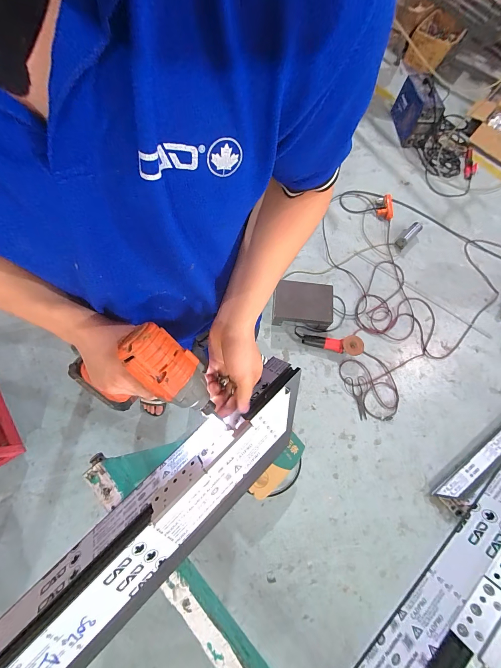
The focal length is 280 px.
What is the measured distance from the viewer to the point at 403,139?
1862 mm

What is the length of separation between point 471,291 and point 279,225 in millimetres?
1743

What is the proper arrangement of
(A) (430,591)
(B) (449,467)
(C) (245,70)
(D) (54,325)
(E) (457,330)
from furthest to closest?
(E) (457,330) → (B) (449,467) → (A) (430,591) → (D) (54,325) → (C) (245,70)

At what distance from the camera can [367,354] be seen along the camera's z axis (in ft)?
4.680

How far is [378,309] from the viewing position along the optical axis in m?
1.520

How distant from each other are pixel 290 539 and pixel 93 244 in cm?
134.4

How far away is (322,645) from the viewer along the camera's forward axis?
1.017 meters

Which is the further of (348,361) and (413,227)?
(413,227)

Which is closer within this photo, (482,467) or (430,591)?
(430,591)

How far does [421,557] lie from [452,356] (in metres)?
0.915

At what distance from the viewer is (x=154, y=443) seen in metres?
1.243

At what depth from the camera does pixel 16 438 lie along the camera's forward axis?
1173 mm

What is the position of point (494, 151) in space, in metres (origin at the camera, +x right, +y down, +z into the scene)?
(1.707, -1.279, 1.963)

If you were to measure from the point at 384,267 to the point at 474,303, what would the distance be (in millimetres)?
532

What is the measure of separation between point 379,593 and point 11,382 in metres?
1.769

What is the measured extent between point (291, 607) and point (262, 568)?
0.160 meters

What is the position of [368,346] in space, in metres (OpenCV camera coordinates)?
(0.607, 0.065, 1.439)

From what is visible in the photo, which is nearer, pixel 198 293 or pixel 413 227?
pixel 198 293

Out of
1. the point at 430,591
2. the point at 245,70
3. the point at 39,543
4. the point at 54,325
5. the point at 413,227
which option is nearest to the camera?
the point at 245,70

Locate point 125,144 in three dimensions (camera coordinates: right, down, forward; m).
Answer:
(-0.084, -0.126, 0.187)

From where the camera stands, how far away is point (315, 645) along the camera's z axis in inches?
40.09

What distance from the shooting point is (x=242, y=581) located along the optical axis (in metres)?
1.131

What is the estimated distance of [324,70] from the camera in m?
0.173
